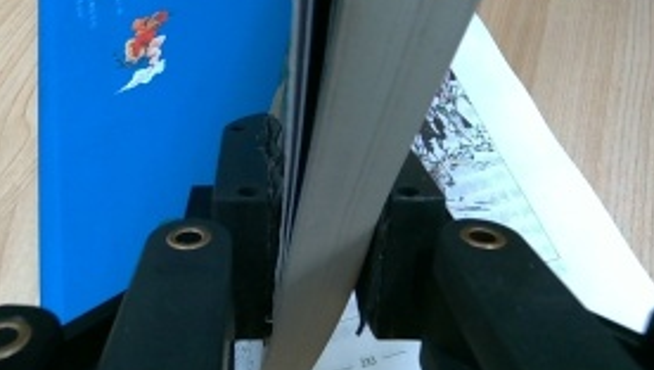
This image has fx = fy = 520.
Q1. How far from the camera would you say point x=434, y=335 is, in mm? Digits only.
A1. 84

Q2. Is point x=536, y=50 more distant from the camera than 400 mm? (Y/N)
A2. N.

Q3. Point x=86, y=262 vs point x=48, y=34, which is nearer the lens?
A3. point x=86, y=262

